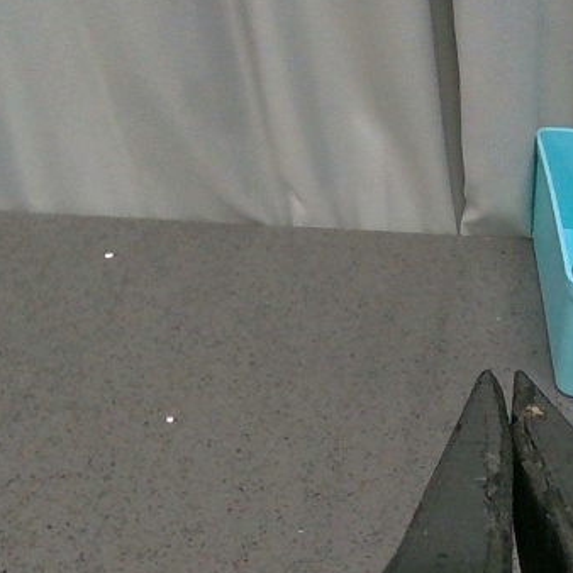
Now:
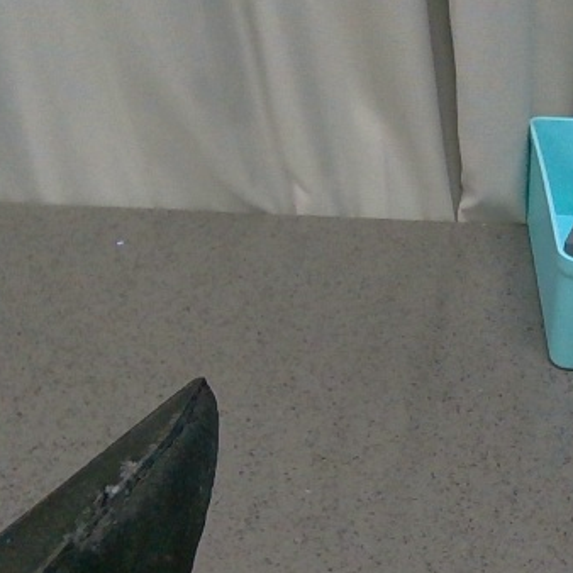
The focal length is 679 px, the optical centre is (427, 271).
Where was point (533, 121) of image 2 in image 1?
[539, 132]
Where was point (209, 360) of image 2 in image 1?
[198, 384]
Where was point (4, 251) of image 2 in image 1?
out of view
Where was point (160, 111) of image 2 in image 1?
[151, 118]
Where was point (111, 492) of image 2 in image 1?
on the gripper
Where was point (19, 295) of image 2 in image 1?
[2, 311]
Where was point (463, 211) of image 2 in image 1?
[466, 224]
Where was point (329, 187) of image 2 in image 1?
[327, 198]
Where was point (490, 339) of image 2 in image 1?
[494, 363]
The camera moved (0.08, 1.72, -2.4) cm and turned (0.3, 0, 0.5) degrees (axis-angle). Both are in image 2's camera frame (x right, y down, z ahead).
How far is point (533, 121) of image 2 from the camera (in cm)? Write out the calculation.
Match in image 1: (539, 132)
Lens distortion: small
Without the rotation = (539, 132) rotated by (-0.3, 0, -0.5) degrees = (538, 135)
Parallax in y = 135 - 121 = 14 px
Pixels from centre = 135 - 271 = -136 px
Depth = (focal length * move down - pixels from centre * move ahead) / parallax = (679 * 1.72 - (-136) * (-2.4)) / 14 = (1167.88 - 326.4) / 14 = 841.48 / 14 = 60.1 cm
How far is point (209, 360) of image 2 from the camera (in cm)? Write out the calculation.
Match in image 1: (198, 384)
Lens distortion: small
Without the rotation = (198, 384) rotated by (-0.3, 0, -0.5) degrees = (199, 390)
Parallax in y = 390 - 360 = 30 px
Pixels from centre = 390 - 271 = 119 px
Depth = (focal length * move down - pixels from centre * move ahead) / parallax = (679 * 1.72 - 119 * (-2.4)) / 30 = (1167.88 - (-285.6)) / 30 = 1453.48 / 30 = 48.4 cm
